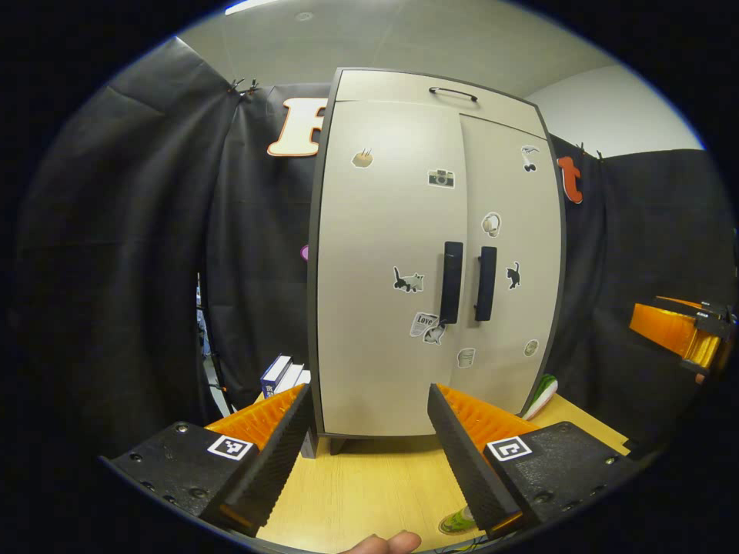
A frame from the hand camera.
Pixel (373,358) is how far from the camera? The camera is 0.400 m from pixel (373,358).
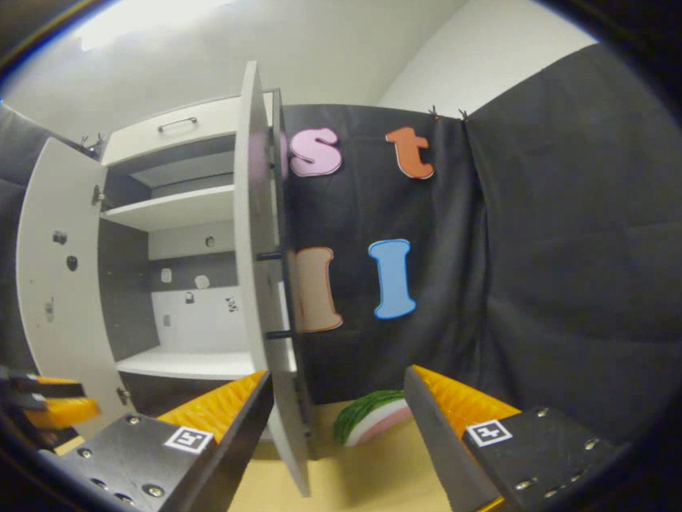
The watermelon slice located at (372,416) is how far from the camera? The camera is 0.529 m from the watermelon slice located at (372,416).
